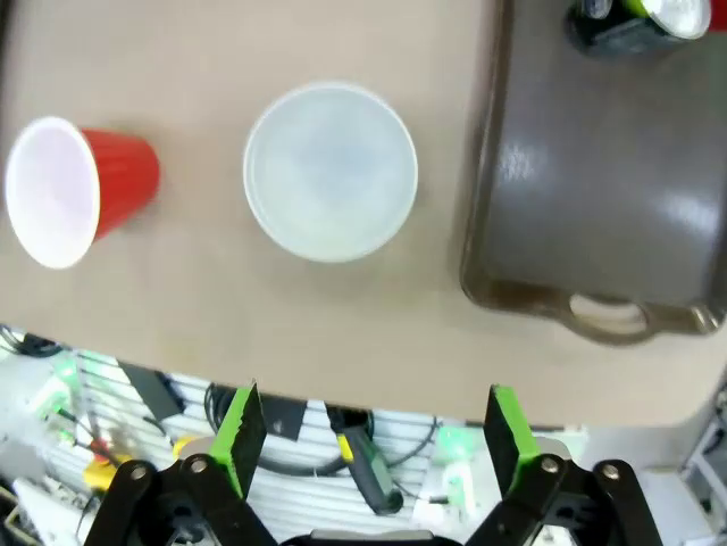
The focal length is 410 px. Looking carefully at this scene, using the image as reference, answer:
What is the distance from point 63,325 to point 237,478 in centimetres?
39.7

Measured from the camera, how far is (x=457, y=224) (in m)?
0.307

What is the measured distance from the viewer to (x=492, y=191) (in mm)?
295

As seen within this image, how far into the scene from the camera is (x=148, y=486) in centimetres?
8.6

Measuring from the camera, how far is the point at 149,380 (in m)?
0.542

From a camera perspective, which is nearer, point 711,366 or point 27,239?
point 27,239

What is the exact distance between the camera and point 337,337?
1.134ft

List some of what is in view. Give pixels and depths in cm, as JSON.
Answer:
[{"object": "black can", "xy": [636, 19], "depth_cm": 16.2}, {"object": "tray", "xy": [591, 195], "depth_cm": 28.9}, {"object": "bowl", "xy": [331, 171], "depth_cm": 29.7}, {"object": "cup", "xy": [74, 188], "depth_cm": 21.1}]

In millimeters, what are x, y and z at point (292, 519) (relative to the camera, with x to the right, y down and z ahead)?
(-127, 420, 638)

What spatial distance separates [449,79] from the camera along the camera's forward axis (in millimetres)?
272

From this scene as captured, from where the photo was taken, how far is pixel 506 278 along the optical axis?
316 millimetres

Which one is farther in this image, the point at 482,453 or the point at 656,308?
the point at 482,453

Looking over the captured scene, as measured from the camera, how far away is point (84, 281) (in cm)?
34.8

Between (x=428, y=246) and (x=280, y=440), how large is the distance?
0.407m

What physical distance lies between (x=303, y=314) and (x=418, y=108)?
0.615 ft

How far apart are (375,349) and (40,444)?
0.631 meters

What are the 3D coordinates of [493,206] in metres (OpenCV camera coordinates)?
(0.098, -0.057, 0.299)

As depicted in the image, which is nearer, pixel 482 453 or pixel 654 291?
pixel 654 291
